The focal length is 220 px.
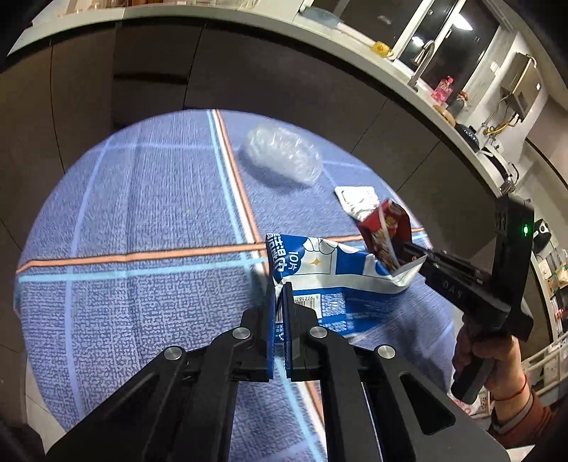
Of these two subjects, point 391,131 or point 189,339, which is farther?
point 391,131

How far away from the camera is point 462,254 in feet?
4.614

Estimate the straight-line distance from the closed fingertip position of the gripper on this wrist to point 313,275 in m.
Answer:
0.027

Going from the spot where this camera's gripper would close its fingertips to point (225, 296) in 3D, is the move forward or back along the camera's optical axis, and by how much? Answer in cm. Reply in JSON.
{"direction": "forward", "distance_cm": 2.6}

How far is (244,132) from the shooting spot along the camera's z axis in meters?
0.313

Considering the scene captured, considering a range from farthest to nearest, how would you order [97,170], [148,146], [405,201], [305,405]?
[405,201]
[148,146]
[97,170]
[305,405]

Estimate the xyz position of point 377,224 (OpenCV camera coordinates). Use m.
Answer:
(0.095, -0.014, 0.195)

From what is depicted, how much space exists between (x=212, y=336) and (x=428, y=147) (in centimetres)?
103.5

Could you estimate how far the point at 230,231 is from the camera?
0.193 metres

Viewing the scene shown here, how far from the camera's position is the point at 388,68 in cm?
89.8

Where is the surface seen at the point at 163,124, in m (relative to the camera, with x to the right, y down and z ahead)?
(-0.168, -0.166, 0.254)

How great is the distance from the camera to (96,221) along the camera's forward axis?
0.141m

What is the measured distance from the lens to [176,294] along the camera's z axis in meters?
0.141

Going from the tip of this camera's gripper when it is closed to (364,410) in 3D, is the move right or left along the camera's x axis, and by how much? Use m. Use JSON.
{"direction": "right", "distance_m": 0.022}

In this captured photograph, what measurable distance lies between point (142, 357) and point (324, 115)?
821 millimetres

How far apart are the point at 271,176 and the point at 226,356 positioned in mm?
232

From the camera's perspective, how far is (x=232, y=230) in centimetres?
19.5

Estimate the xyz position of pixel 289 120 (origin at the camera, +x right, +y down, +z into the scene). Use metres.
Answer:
(0.038, -0.430, 0.711)

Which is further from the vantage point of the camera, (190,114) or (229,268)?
(190,114)

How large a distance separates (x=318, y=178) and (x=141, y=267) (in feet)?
0.838

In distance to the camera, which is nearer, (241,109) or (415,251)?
(415,251)

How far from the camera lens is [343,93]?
60.9 cm

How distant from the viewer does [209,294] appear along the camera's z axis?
0.498 feet

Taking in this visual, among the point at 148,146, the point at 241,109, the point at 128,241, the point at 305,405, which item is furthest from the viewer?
the point at 241,109

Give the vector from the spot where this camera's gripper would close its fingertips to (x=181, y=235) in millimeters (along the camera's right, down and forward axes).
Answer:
(-82, -38, 40)

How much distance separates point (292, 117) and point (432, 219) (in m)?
1.023

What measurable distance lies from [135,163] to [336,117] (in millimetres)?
713
